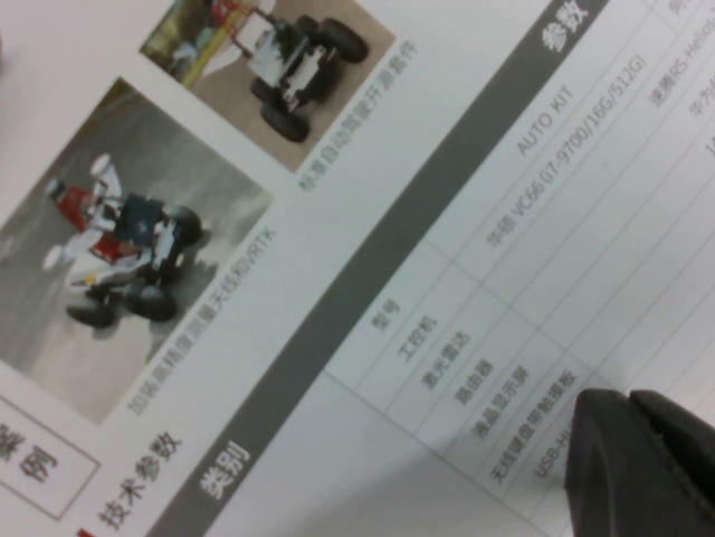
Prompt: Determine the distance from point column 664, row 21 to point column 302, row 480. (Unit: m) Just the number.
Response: 0.096

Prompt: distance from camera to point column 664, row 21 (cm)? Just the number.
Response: 11.5

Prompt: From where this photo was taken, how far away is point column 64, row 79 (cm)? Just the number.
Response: 9.9

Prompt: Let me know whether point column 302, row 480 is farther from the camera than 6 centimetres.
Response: yes

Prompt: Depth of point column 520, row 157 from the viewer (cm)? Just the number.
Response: 10.8

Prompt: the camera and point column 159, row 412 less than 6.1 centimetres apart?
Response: no

